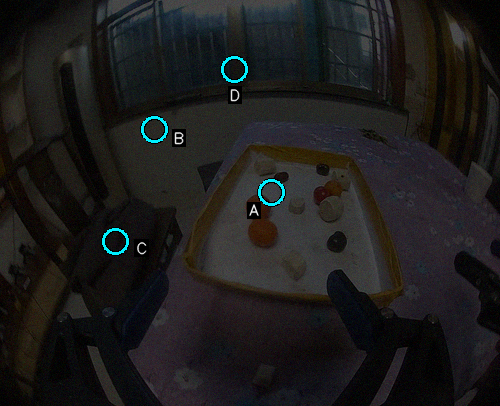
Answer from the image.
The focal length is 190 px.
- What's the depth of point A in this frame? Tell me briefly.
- Depth: 12.8 inches.
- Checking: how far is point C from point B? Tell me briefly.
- ~48.0 inches
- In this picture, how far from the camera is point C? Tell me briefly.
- About 21.1 inches from the camera.
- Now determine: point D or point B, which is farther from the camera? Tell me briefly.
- Point B, I'd say.
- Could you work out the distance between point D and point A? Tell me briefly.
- approx 53.4 inches
